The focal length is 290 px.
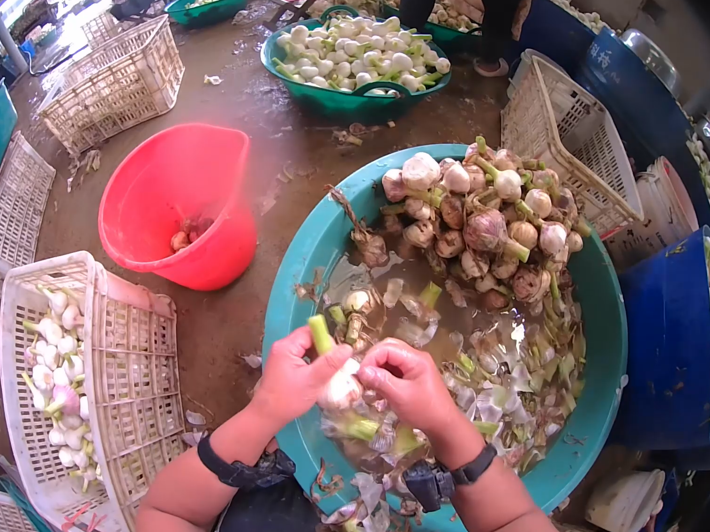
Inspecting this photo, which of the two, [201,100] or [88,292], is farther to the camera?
[201,100]

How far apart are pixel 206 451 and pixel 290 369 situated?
0.130 m

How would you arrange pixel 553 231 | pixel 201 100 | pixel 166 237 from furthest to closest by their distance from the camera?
pixel 201 100 > pixel 166 237 > pixel 553 231

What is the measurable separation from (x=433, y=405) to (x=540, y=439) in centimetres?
44.3

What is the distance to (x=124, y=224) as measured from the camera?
0.402 m

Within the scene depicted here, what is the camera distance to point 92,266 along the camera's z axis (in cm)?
27.8

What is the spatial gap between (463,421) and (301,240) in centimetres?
31.4

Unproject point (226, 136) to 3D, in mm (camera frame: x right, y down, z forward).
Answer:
(-228, -235, 443)

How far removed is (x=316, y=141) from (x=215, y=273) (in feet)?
1.543

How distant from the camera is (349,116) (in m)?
0.698

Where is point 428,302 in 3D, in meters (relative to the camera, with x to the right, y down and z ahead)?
(0.132, 0.065, 0.504)

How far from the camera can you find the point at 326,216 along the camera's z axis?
0.422 meters

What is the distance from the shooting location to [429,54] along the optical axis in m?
0.683

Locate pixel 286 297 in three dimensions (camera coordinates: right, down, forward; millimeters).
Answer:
(-91, 43, 375)

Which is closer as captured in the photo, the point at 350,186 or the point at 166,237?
the point at 350,186

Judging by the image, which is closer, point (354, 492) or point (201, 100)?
point (354, 492)

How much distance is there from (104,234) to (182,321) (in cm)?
27.8

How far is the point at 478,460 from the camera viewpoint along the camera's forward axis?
0.755 ft

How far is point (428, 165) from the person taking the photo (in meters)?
0.397

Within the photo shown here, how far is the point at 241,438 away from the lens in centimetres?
22.0

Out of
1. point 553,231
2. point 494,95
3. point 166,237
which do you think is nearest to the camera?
point 553,231

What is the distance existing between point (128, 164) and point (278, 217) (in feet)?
1.174

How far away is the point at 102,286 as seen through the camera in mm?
305
